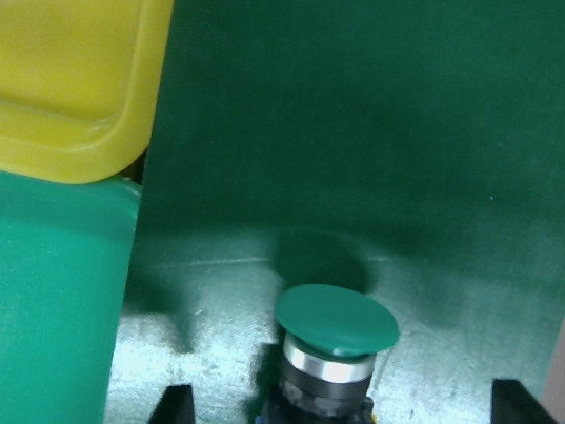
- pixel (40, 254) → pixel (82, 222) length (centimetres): 2.5
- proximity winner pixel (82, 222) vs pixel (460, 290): pixel (460, 290)
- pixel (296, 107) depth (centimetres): 15.7
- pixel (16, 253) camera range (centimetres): 23.0
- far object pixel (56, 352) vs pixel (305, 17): pixel (56, 352)
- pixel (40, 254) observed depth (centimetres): 23.0
